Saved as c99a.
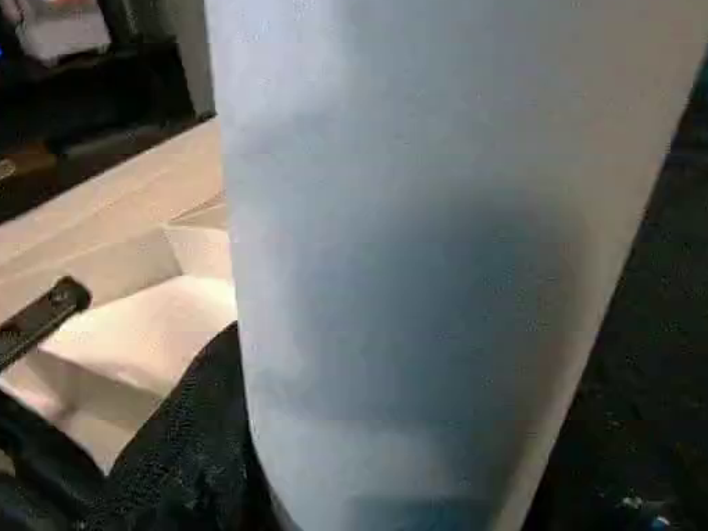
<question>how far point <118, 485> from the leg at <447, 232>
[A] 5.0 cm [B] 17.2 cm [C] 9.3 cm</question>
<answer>A</answer>
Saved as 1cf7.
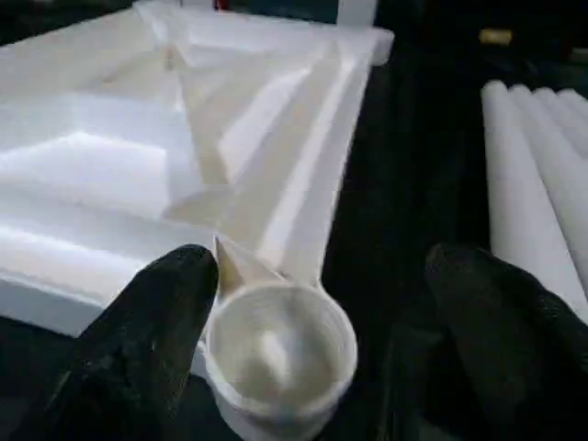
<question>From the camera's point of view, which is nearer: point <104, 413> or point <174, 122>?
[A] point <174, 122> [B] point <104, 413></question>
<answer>B</answer>
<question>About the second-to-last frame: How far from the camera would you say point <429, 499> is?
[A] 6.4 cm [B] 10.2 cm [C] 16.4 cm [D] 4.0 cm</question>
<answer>A</answer>
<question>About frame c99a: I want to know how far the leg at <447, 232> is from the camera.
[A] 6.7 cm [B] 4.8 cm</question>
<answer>B</answer>
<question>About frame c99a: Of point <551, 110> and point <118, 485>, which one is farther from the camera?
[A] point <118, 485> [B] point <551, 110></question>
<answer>A</answer>
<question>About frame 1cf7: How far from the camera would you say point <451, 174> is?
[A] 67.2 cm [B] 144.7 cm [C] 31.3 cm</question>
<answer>C</answer>
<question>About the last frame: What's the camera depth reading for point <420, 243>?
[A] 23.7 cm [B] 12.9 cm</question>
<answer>A</answer>
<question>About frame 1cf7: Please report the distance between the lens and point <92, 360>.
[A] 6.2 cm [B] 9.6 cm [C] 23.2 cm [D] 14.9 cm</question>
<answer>A</answer>
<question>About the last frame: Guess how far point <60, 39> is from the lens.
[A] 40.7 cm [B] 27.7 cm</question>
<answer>A</answer>
